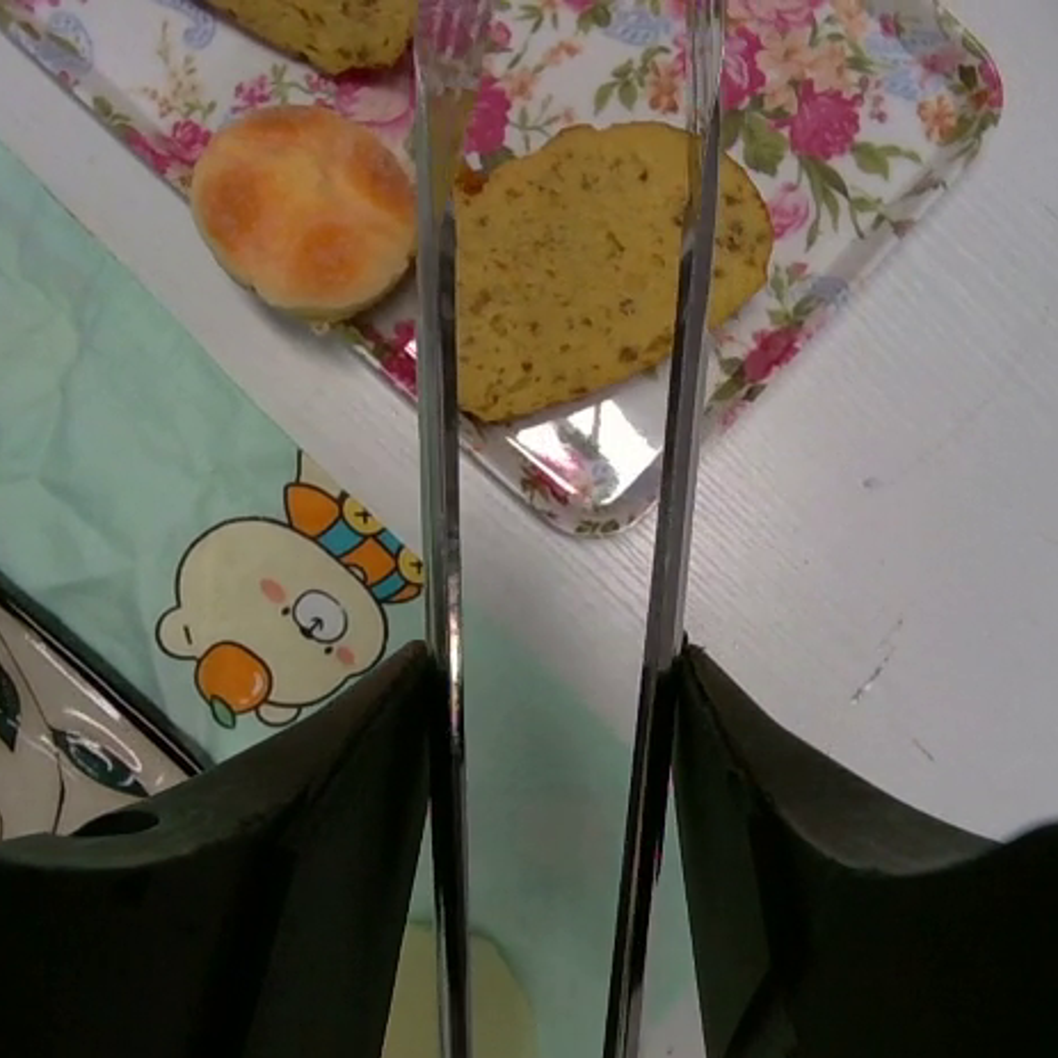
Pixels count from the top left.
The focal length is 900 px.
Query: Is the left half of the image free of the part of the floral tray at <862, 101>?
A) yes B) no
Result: A)
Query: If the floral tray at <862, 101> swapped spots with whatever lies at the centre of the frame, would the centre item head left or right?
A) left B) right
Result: B)
